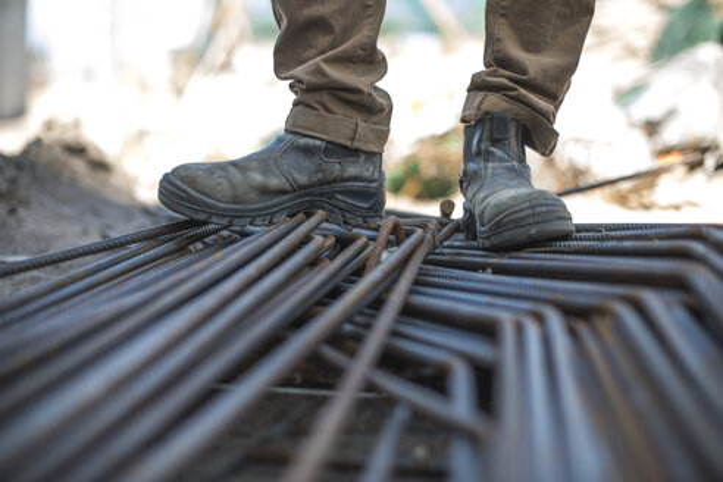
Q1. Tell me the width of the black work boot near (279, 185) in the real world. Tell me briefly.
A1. The black work boot near (279, 185) is roughly 4.2 inches across.

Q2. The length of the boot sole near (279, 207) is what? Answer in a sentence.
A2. Physically, the boot sole near (279, 207) is about 11.6 inches in length.

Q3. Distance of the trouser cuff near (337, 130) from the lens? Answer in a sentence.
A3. The image puts the trouser cuff near (337, 130) at a depth of 32.5 inches.

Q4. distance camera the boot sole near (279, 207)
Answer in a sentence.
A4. The z-distance from the camera to the boot sole near (279, 207) is 31.7 inches.

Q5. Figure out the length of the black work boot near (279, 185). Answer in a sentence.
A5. Judging from the image, the black work boot near (279, 185) is about 11.4 inches long.

